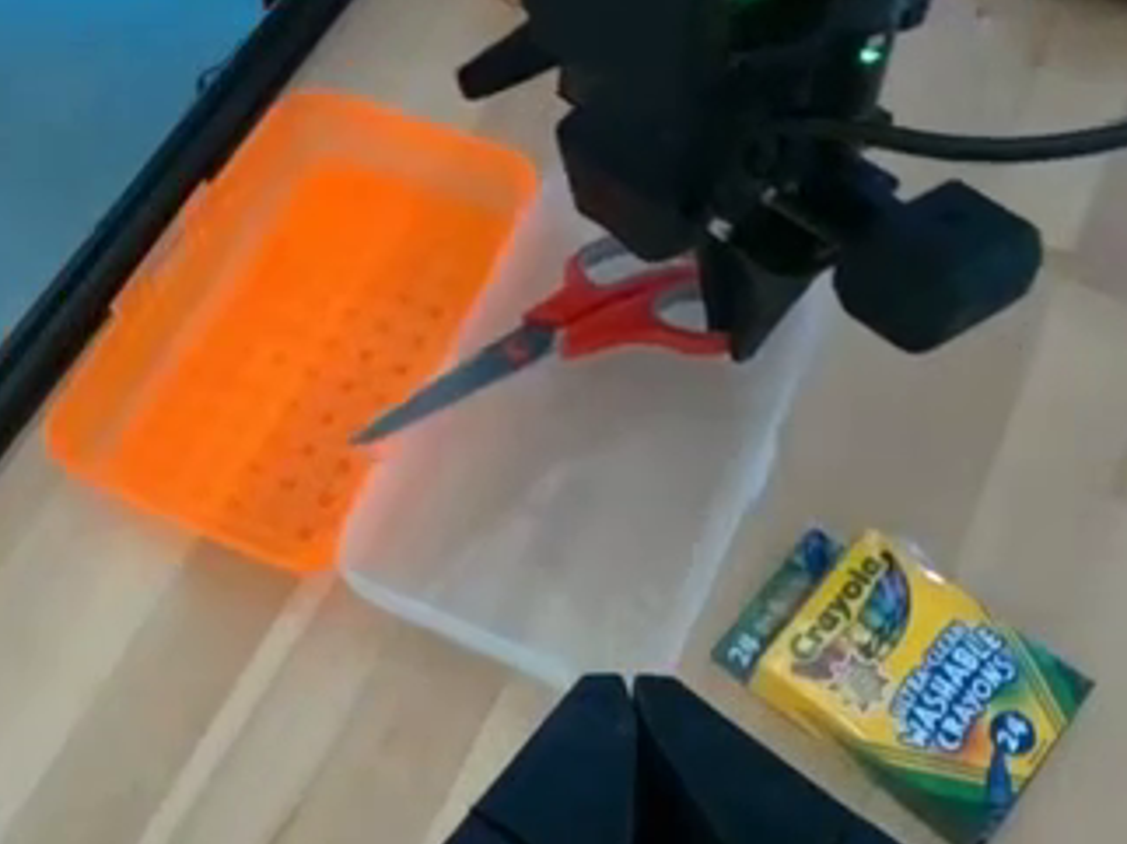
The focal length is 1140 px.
The yellow-green crayon box — real length? Roughly is fine.

The span of the yellow-green crayon box along its longest direction is 12 cm.

I want to know how far the red-handled scissors is from the camera. Roughly is fine.

The red-handled scissors is at a depth of 46 cm.

Using depth, how far is the yellow-green crayon box at (869, 649) from the red-handled scissors at (621, 295)? Roughly is fine.

distance from the yellow-green crayon box at (869, 649) to the red-handled scissors at (621, 295) is roughly 17 cm

